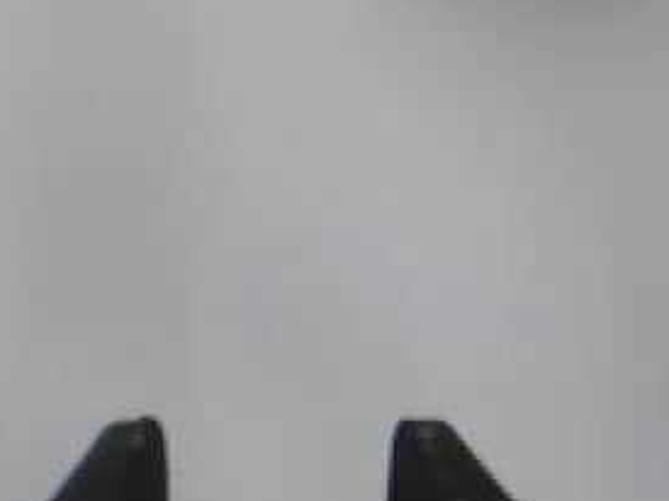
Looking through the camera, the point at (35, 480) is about 31.8 cm away.
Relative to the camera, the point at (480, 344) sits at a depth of 34.4 cm.
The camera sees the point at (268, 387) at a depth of 33.6 cm.
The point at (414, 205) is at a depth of 37.7 cm.
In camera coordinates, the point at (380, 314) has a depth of 35.1 cm.
